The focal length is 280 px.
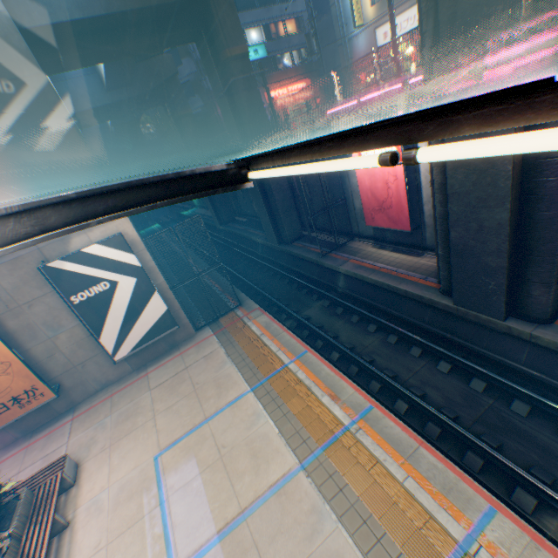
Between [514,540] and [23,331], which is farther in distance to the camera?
[23,331]

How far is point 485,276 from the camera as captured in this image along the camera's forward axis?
8047mm

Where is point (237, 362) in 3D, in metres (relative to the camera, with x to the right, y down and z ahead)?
(-1.56, 3.14, 10.52)

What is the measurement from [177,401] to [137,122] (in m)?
51.9

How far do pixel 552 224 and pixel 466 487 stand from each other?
6.09 meters

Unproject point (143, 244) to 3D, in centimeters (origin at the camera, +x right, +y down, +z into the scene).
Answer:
(-538, -137, 1106)

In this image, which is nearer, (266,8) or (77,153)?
(77,153)

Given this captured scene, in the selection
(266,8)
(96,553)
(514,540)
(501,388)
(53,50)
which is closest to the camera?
(514,540)

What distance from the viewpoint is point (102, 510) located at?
721cm

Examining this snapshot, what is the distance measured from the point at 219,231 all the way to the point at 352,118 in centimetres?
2243

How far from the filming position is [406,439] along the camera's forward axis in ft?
20.9

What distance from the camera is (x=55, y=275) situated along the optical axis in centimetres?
926

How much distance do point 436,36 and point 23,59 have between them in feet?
37.4

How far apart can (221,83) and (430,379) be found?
57.2 ft

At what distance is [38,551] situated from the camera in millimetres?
6215

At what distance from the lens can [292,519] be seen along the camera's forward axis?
5742mm

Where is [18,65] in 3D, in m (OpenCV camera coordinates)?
(-7.67, -6.28, 8.22)

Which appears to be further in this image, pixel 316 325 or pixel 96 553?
pixel 316 325

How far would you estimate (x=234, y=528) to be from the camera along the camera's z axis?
593 cm

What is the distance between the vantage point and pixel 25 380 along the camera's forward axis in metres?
9.62

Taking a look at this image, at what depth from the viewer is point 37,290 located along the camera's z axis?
982cm

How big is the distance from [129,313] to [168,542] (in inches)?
283

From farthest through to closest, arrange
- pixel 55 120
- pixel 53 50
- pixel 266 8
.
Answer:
pixel 266 8, pixel 53 50, pixel 55 120
